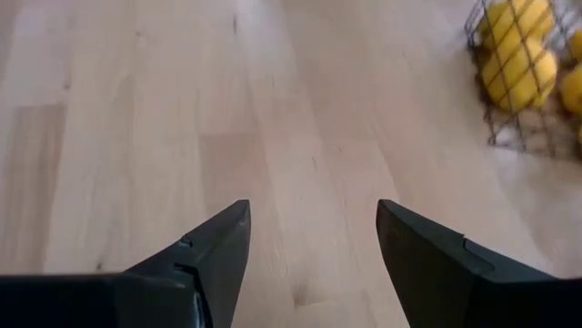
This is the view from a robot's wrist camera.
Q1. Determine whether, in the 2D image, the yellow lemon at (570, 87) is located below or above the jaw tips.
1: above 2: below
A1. 1

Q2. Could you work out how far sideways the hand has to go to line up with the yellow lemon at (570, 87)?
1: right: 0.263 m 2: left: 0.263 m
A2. 1

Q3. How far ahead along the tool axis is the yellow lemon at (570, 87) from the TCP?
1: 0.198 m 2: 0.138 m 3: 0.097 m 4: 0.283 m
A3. 1

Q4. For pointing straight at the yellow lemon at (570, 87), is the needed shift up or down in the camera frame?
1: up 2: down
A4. 1

